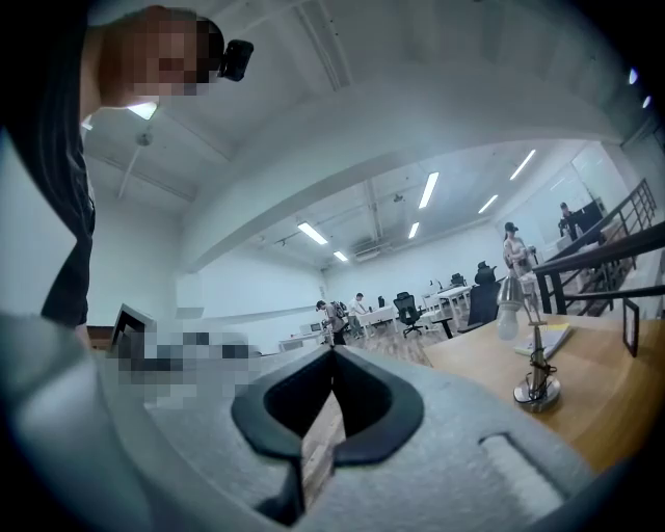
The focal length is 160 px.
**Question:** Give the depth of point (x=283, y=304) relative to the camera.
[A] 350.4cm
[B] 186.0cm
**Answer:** A

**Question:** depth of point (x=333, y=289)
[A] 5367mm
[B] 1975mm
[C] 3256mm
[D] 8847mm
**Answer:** A

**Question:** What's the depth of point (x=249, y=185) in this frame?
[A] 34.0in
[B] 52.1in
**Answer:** B

